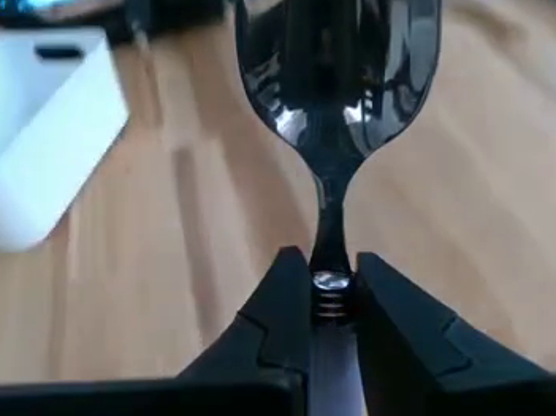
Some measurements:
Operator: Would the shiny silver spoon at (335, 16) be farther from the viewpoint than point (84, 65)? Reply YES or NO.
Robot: NO
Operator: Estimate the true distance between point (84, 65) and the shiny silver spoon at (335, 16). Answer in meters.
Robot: The distance is about 0.370m.
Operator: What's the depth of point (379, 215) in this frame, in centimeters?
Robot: It's 36.0cm away.
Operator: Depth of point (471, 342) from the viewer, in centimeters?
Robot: The camera is 6.8cm from point (471, 342).
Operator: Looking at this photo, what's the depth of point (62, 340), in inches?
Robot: 13.4in or so.
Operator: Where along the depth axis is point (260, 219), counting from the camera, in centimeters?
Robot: Point (260, 219) sits about 37.8cm away.
